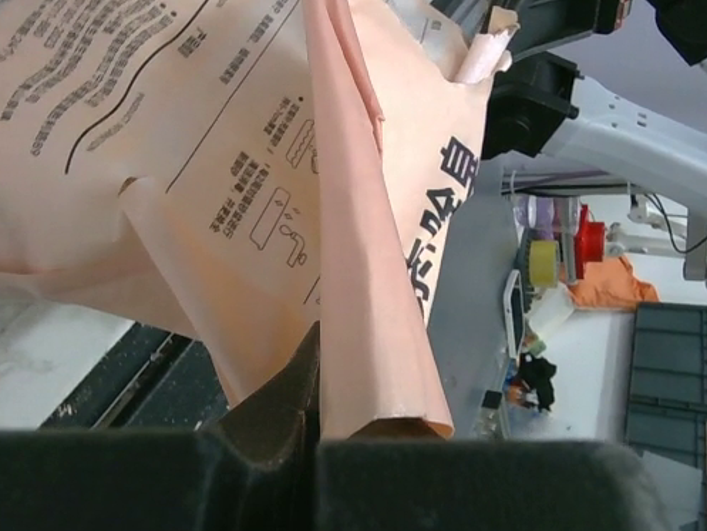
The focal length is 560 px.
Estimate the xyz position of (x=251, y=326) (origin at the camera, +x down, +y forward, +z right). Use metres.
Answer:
(0.017, 0.152, -0.028)

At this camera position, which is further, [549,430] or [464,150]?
[549,430]

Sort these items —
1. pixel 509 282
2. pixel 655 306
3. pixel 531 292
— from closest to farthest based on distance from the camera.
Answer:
1. pixel 509 282
2. pixel 531 292
3. pixel 655 306

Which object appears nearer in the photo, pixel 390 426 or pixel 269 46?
pixel 390 426

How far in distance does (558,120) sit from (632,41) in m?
0.34

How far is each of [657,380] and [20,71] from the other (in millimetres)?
2668

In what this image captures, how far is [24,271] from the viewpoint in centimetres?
17.6

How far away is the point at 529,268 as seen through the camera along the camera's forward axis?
1.00m

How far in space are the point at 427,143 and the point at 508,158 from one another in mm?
717

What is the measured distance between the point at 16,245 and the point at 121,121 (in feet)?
0.17

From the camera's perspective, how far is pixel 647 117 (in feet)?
1.57

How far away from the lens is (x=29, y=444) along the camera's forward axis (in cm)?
3.4

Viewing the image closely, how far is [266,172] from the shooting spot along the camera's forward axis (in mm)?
169

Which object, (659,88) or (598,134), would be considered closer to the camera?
(598,134)

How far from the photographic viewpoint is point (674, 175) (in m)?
0.48

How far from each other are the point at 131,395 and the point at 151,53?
0.585 feet

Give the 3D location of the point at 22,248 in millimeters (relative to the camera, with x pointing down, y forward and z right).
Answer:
(-5, 172, -103)

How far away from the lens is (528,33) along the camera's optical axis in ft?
0.91

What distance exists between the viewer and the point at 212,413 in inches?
13.24

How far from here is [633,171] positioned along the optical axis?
1.604ft

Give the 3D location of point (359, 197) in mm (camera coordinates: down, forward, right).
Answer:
(-12, 102, 1)

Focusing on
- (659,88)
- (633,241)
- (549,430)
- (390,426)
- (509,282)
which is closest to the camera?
(390,426)

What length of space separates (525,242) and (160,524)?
1.03m
